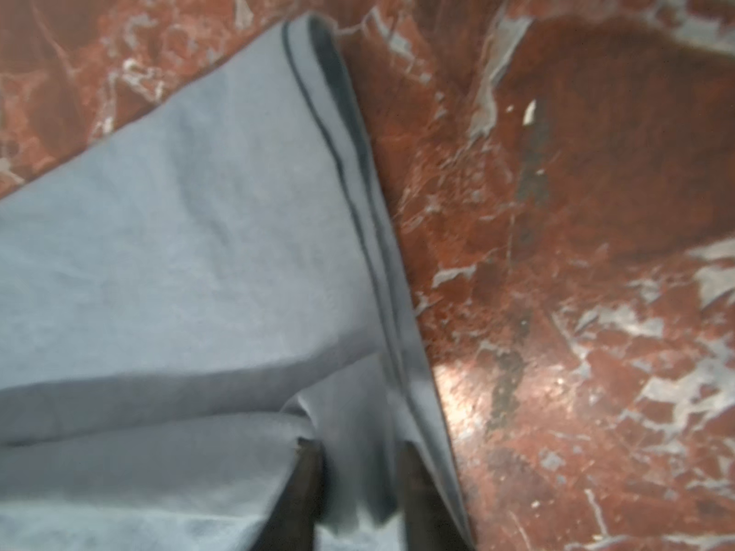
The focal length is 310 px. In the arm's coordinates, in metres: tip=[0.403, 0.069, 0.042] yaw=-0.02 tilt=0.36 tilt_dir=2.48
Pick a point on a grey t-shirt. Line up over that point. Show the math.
Grey t-shirt: at (166, 239)
Where the gripper would land: (376, 391)
Error right in the image ~ -0.082 m
Error up in the image ~ 0.055 m
Image right, in the arm's axes = (cos(yaw), sin(yaw)) = (cos(-0.02), sin(-0.02)) = (1.000, -0.020)
Image up, in the arm's axes = (-sin(yaw), cos(yaw)) = (0.020, 1.000)
Move = error right * image right + error up * image up = -0.082 * (1.000, -0.020) + 0.055 * (0.020, 1.000) = (-0.081, 0.057) m
Target = tip + move = (0.403, 0.069) + (-0.081, 0.057) = (0.322, 0.126) m
Length of the move = sqrt((-0.081)**2 + 0.057**2) = 0.099 m
Lined up already (within 0.02 m)? 0.099 >= 0.02, so no
